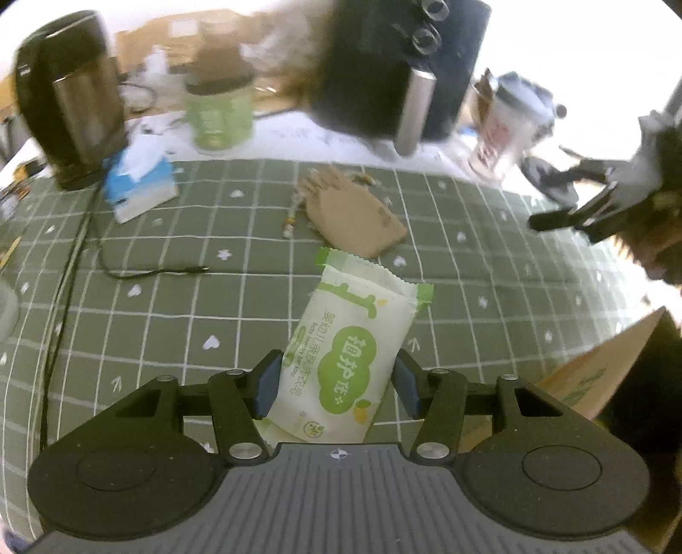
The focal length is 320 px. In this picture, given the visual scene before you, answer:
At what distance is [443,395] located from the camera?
84 millimetres

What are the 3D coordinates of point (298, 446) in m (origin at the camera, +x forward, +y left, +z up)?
(0.062, 0.009, -0.035)

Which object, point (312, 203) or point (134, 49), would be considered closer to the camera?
point (312, 203)

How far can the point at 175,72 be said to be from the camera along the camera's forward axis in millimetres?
476

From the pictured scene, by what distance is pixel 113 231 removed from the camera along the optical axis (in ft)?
1.034

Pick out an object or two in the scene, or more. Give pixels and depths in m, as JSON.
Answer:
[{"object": "baby laundry soap packet", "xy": [341, 362], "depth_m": 0.120}, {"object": "green checked worktop", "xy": [170, 307], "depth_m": 0.281}]

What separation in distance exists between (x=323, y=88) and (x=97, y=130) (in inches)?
13.87

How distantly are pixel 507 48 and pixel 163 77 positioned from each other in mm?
824

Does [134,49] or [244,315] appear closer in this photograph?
[244,315]

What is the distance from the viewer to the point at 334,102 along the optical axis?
1.412ft

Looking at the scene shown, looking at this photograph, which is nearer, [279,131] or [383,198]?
[383,198]

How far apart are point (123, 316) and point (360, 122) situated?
16.55 inches

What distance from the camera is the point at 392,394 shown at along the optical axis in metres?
0.272

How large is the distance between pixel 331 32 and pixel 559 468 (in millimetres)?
502

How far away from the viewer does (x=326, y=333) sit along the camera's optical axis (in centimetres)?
12.4

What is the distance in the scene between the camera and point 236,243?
33.2 cm

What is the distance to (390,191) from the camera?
1.358 ft

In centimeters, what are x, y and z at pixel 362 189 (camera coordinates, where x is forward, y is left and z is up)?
(37.9, -3.0, 11.7)
